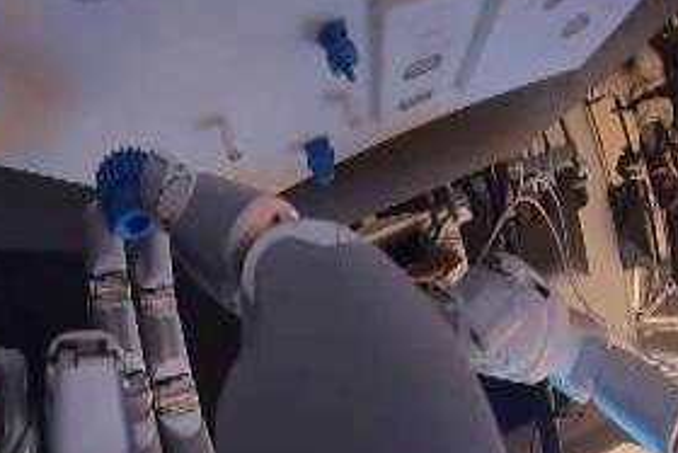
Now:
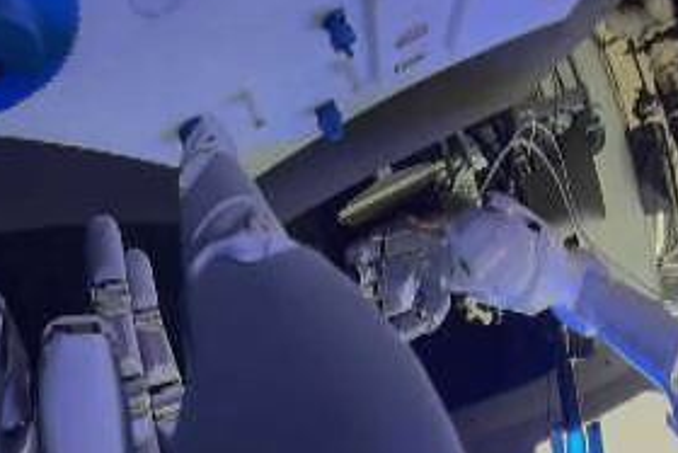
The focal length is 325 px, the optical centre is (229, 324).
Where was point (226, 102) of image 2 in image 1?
[194, 127]
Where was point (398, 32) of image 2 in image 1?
[407, 60]
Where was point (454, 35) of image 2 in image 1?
[468, 72]
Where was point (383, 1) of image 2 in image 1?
[394, 17]
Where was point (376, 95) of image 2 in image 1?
[376, 135]
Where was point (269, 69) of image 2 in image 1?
[250, 90]
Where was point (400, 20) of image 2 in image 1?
[412, 45]
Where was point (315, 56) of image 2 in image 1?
[308, 80]
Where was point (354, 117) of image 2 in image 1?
[348, 158]
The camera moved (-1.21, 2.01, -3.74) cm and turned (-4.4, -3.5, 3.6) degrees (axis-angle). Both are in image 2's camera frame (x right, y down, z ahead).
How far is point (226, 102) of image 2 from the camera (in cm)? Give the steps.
Same point in image 1: (194, 127)
Lens distortion: too large to triangulate
Estimated depth ≈ 19.4 cm
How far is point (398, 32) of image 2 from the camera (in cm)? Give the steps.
Same point in image 1: (407, 60)
Lens distortion: too large to triangulate
Estimated depth ≈ 16.2 cm
